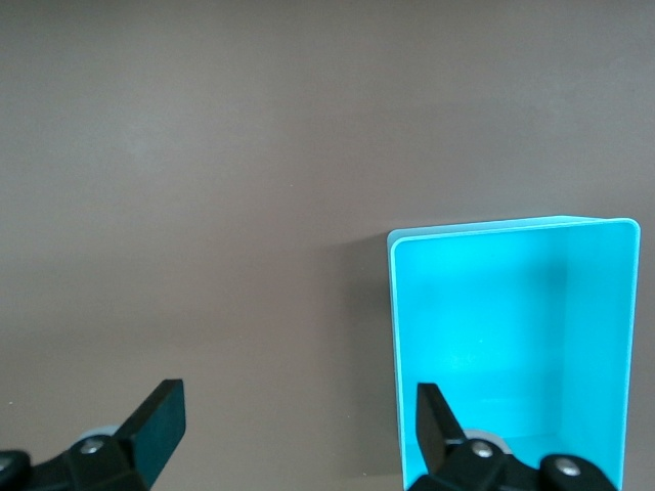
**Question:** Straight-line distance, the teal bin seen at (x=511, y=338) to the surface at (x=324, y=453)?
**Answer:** about 29.7 centimetres

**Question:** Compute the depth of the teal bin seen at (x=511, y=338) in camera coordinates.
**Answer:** about 51.1 centimetres

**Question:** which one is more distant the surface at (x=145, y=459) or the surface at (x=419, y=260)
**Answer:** the surface at (x=419, y=260)

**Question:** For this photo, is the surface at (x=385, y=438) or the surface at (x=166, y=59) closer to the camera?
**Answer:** the surface at (x=166, y=59)

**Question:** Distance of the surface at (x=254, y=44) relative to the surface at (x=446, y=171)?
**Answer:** about 26.5 centimetres

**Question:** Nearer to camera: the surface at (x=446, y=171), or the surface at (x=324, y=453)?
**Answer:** the surface at (x=446, y=171)

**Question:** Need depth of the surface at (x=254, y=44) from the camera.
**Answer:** about 44.5 centimetres

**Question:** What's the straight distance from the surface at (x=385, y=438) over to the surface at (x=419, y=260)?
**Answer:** about 25.3 centimetres

